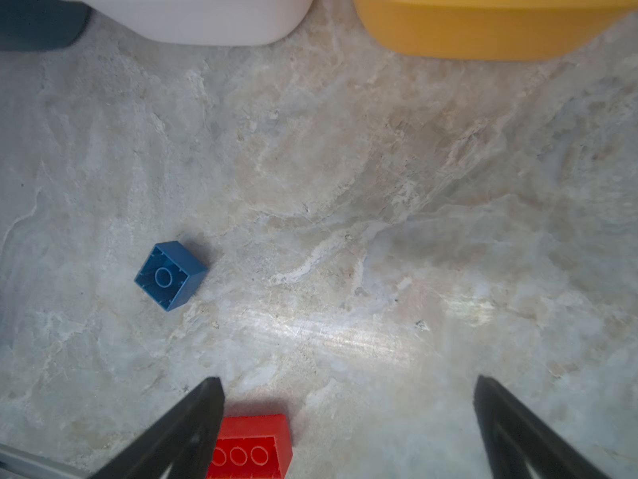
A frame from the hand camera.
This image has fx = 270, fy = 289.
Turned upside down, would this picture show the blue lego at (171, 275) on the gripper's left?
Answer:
No
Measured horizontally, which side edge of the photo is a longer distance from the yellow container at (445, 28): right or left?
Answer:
Left
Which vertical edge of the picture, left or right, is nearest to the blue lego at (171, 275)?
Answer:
Left
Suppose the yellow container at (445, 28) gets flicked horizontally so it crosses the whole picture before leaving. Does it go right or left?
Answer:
Left
